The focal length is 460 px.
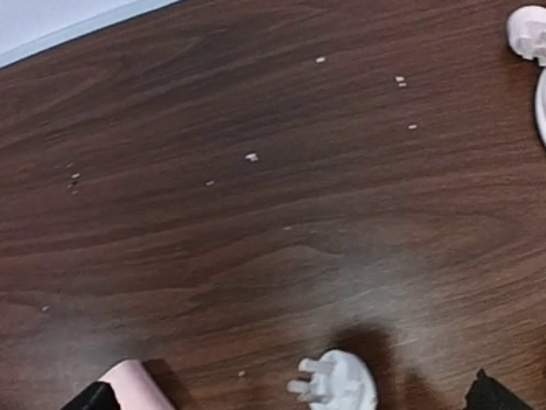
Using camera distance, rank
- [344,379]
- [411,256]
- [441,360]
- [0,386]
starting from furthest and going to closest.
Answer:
[0,386], [411,256], [441,360], [344,379]

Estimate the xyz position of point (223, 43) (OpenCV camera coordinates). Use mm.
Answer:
(-39, -123, 338)

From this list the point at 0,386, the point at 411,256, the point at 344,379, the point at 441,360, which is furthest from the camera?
the point at 0,386

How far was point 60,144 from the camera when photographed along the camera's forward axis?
34.0cm

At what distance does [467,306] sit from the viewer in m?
0.25

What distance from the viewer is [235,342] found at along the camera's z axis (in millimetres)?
267

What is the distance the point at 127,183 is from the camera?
31.5 centimetres

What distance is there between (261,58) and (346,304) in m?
0.18

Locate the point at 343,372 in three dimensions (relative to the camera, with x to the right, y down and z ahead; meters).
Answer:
(0.033, 0.079, 0.208)

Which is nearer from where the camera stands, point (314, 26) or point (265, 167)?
point (265, 167)

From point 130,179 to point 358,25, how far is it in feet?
0.66

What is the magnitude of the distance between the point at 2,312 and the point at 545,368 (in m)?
0.37

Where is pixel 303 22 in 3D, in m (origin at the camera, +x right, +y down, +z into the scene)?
(0.023, -0.137, 0.329)

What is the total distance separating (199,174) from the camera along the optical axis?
306 millimetres

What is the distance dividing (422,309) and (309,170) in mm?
111

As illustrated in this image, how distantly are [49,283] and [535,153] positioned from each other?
0.34m

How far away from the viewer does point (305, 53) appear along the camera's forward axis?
32.0 cm

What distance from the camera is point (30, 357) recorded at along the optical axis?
288 mm

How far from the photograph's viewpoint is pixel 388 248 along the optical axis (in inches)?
10.50

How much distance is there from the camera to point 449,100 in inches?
11.29

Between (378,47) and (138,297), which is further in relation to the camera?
(378,47)

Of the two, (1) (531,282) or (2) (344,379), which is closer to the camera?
(2) (344,379)

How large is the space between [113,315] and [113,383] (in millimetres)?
54
